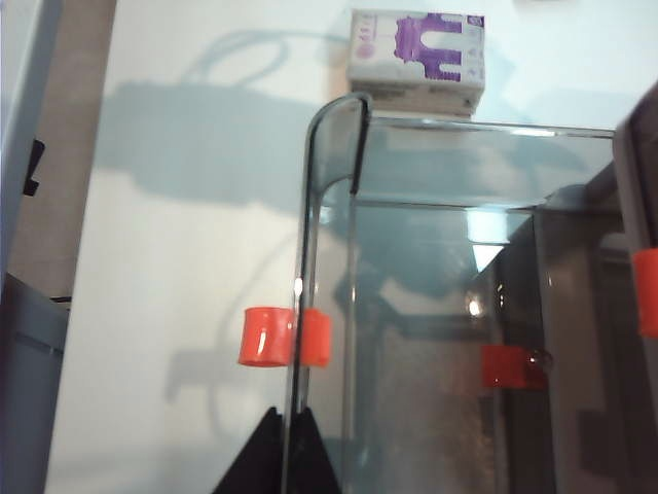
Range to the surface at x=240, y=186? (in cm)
26.2cm

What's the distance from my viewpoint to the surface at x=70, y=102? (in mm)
1422mm

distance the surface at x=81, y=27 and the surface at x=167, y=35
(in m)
1.530m

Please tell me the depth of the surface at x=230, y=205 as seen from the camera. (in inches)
10.2in

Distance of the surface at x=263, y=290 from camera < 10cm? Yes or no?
no

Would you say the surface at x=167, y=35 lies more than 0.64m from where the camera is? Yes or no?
no

